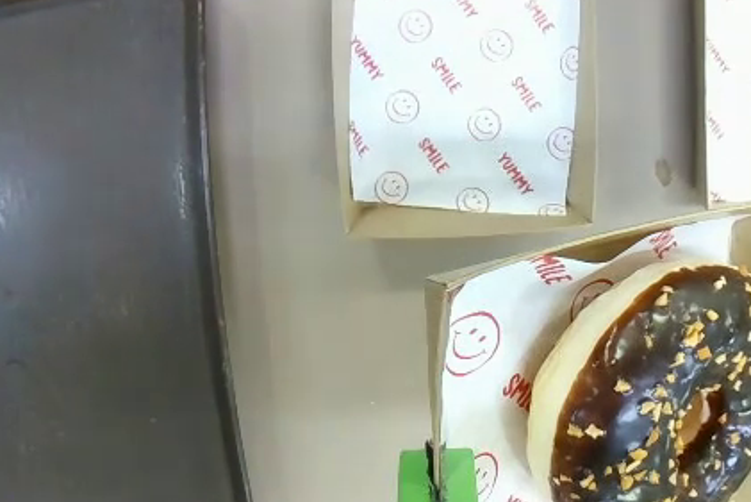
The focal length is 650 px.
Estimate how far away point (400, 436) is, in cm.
38.7
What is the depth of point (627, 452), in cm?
15.6
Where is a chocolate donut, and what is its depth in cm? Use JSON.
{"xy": [680, 336], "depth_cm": 15.5}
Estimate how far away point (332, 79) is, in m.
0.332
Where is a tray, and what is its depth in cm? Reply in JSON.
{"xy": [65, 399], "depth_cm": 34.7}
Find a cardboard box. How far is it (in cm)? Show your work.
Position in the image: (366, 220)
Opposite edges: (334, 91), (596, 91)
Apparent span = 596 − 334 = 262 px
Actual span ≈ 14.2 cm
Distance = focal length × actual span / apparent span = 650 × 14.2 / 262 = 35.2 cm
